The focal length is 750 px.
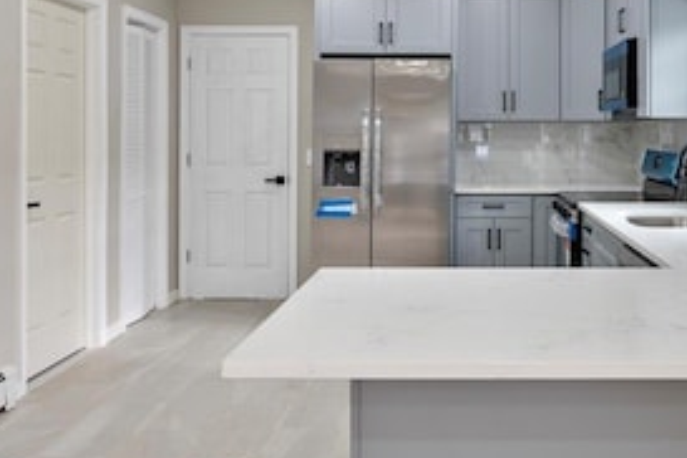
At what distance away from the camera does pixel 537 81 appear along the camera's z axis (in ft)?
17.0

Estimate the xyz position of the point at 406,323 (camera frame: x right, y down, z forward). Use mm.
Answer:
(130, 179, 1503)

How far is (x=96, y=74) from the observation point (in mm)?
4678

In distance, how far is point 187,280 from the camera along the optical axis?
6.10 meters

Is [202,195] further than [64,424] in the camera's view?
Yes

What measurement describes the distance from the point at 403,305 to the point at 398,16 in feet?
12.5

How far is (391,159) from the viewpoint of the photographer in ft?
16.6

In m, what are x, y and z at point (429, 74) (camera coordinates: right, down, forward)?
(0.59, -1.05, 4.98)

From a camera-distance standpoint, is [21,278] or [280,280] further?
[280,280]

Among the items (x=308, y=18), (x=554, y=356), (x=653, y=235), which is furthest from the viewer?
(x=308, y=18)

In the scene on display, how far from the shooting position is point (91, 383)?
429 centimetres

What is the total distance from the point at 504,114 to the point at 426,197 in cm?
87

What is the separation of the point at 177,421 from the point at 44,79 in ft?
6.42

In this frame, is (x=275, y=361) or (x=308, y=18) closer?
(x=275, y=361)

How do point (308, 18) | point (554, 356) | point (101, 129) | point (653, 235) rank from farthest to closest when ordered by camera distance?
point (308, 18) > point (101, 129) > point (653, 235) > point (554, 356)

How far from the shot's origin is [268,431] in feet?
11.6

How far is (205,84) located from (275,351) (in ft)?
15.8

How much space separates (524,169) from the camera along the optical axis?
5568 millimetres

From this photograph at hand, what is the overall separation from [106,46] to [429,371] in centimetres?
403

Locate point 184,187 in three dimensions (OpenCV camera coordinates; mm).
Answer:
(-1156, -342, 5985)

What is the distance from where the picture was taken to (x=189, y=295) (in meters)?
6.12

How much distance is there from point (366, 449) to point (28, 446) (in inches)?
95.3

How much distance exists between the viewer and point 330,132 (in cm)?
515
